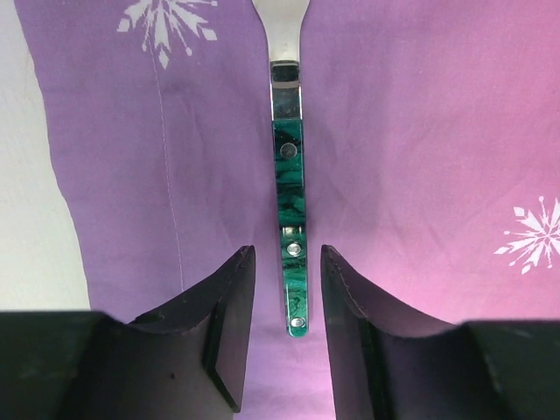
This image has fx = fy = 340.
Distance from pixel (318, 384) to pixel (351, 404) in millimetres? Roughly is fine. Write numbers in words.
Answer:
one hundred forty millimetres
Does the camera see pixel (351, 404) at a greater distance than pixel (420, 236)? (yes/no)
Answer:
no
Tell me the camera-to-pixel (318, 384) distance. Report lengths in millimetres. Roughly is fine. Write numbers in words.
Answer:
two hundred three millimetres
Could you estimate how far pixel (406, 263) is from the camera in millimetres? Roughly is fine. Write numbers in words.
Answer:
one hundred sixty-four millimetres
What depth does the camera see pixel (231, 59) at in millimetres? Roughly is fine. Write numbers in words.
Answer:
one hundred twenty-four millimetres
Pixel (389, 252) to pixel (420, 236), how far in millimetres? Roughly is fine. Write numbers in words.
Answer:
sixteen millimetres
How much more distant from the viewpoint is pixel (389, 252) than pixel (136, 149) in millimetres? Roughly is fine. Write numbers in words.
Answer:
twenty-two millimetres
